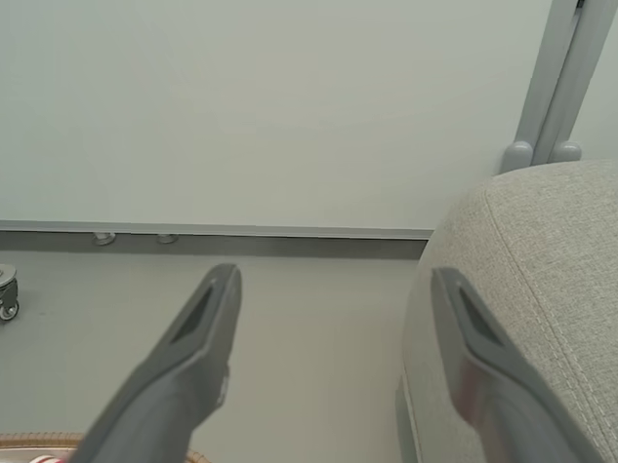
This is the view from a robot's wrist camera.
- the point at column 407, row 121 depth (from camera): 67 centimeters
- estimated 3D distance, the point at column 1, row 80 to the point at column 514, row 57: 68 centimeters
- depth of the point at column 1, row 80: 65 centimeters
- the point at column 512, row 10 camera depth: 58 centimeters
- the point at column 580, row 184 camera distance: 37 centimeters
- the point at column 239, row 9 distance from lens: 59 centimeters
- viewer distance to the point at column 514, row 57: 61 centimeters
